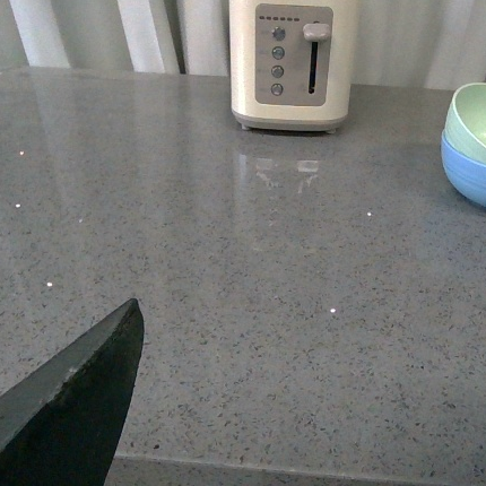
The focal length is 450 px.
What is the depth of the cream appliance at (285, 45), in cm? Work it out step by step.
Actual span ≈ 14.2 cm
Edge pixels: (230, 43), (354, 49)
Apparent span = √((354 − 230)² + (49 − 43)²) = 124 px
Depth = focal length × actual span ÷ apparent span = 450 × 14.2 ÷ 124 = 51.5 cm
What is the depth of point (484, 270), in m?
0.354
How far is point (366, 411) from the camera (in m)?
0.245
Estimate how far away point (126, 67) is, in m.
0.821
